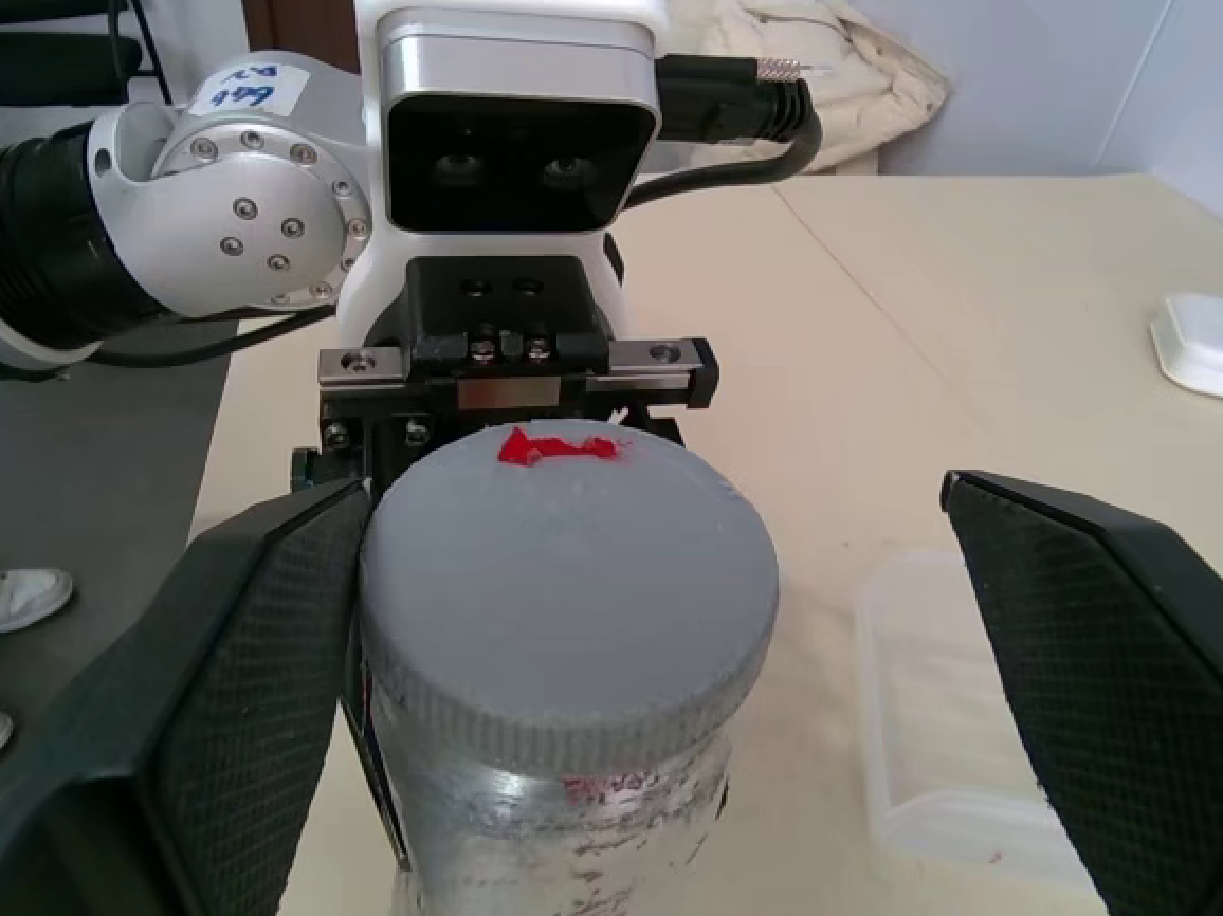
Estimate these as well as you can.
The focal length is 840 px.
the grey lid aperture needed	45 mm
